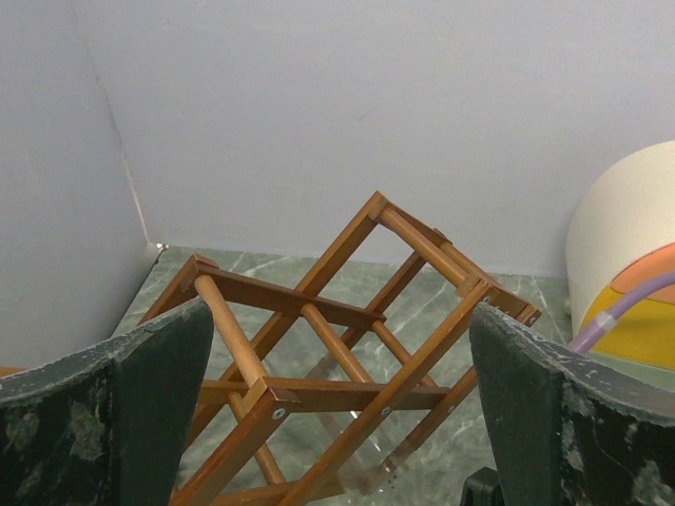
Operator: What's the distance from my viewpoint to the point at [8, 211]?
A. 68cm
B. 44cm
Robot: B
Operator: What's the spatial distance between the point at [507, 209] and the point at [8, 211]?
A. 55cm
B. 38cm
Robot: A
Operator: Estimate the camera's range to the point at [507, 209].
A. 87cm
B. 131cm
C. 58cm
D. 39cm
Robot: C
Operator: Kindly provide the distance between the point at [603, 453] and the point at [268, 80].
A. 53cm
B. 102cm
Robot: A
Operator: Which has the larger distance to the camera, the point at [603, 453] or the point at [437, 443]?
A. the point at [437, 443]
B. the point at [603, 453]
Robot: A
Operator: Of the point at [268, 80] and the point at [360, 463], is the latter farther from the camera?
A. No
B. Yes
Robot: A
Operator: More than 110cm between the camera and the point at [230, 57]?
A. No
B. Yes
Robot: A
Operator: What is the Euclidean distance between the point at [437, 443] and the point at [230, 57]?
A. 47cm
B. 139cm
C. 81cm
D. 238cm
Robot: A
